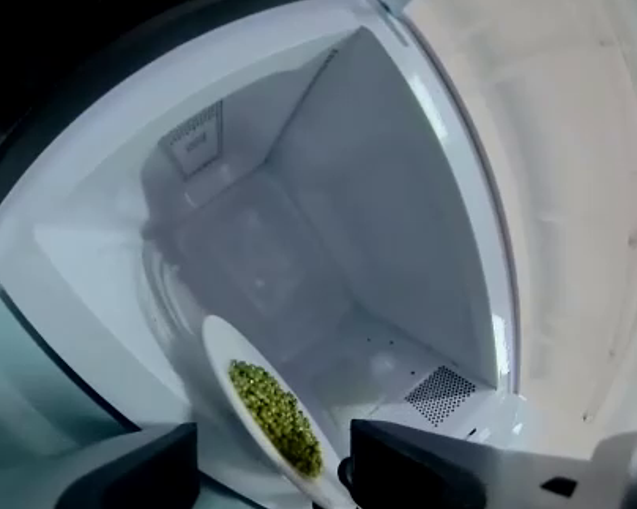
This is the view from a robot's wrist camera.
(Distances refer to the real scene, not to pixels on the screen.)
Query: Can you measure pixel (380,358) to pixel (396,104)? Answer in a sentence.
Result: My estimate is 10.4in.
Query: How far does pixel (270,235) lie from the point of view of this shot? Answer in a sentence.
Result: I'd estimate 14.0in.
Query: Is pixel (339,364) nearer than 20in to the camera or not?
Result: Yes
